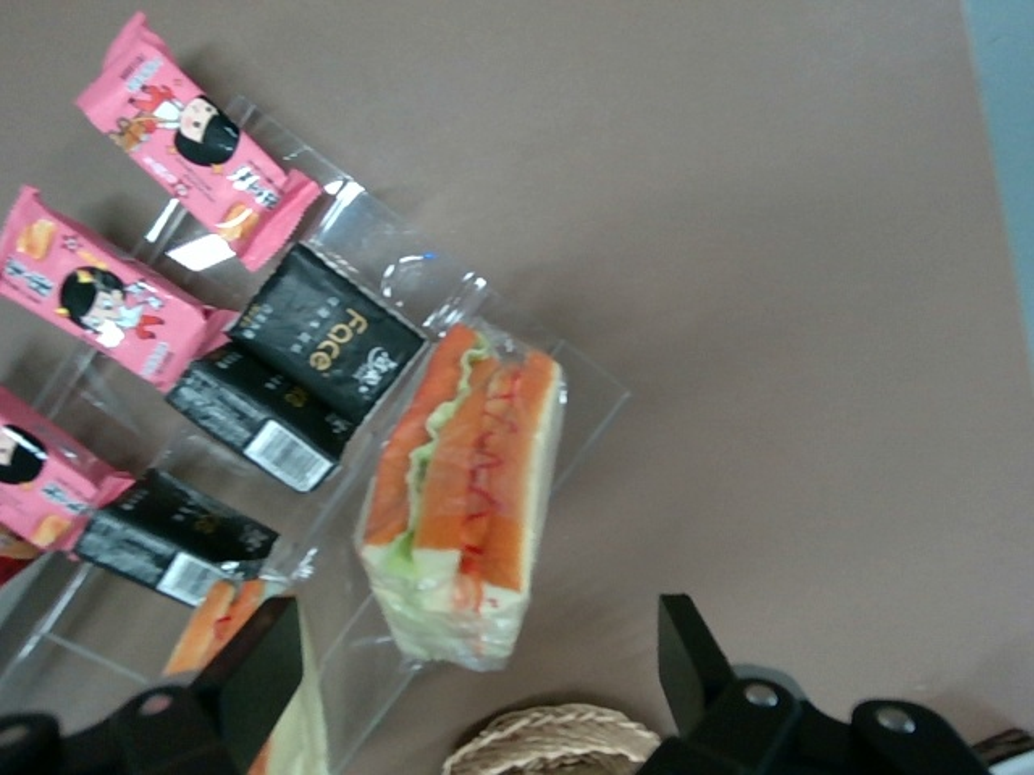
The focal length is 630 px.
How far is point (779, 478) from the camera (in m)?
0.456
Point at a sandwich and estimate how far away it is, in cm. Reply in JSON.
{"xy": [458, 496], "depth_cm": 17.4}
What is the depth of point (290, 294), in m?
0.274
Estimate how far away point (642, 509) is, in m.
0.448
